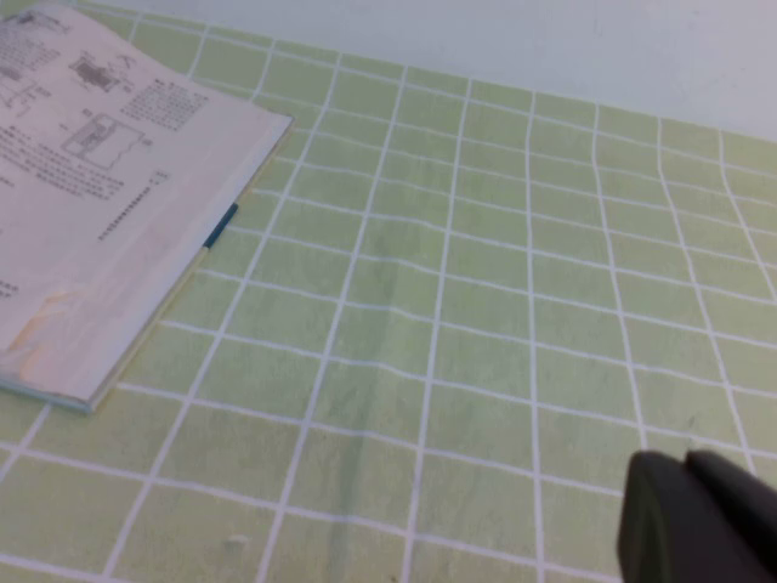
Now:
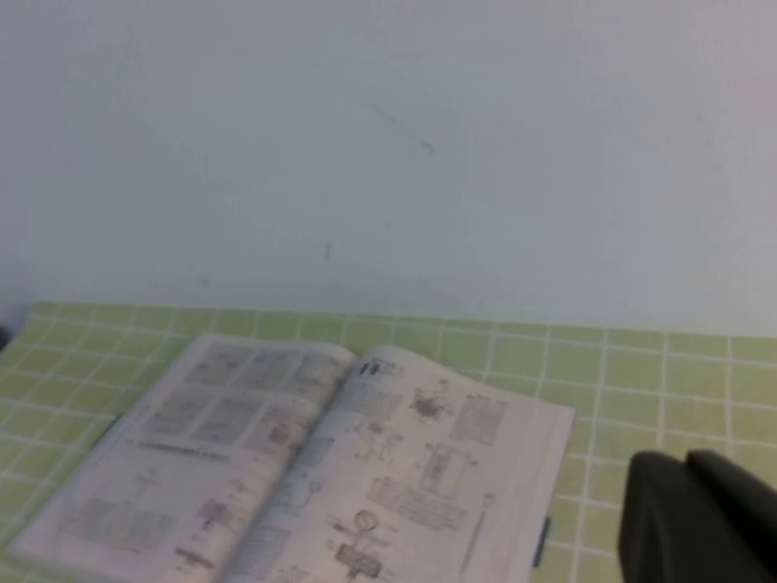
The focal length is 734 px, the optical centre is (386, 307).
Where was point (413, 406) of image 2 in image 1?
[74, 67]
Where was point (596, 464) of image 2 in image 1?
[306, 169]
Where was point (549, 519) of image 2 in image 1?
[236, 206]
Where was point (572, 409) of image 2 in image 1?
[288, 118]
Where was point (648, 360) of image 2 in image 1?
[384, 90]
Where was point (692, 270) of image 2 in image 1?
out of view
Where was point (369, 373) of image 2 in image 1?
[17, 22]
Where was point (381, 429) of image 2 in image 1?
[19, 76]
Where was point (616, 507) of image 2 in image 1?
[321, 206]
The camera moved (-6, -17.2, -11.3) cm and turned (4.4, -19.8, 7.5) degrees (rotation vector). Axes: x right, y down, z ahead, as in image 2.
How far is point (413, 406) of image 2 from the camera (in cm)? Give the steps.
In image 1: (74, 67)
Lens distortion: small
Corrected for the turn = (74, 67) rotated by (-4.4, 19.8, -7.5) degrees = (326, 168)
Disparity in y = 168 - 406 = -238 px
Pixels from centre = 168 - 307 = -139 px
Depth = (focal length * move down - pixels from centre * move ahead) / disparity = (734 * (-17.2) - (-139) * (-11.3)) / (-238) = (-12624.8 - 1570.7) / (-238) = -14195.5 / (-238) = 59.6 cm
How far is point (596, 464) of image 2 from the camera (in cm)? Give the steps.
In image 1: (306, 169)
Lens distortion: small
Corrected for the turn = (306, 169) rotated by (-4.4, 19.8, -7.5) degrees = (548, 220)
Disparity in y = 220 - 464 = -244 px
Pixels from centre = 220 - 307 = -87 px
Depth = (focal length * move down - pixels from centre * move ahead) / disparity = (734 * (-17.2) - (-87) * (-11.3)) / (-244) = (-12624.8 - 983.1) / (-244) = -13607.9 / (-244) = 55.8 cm
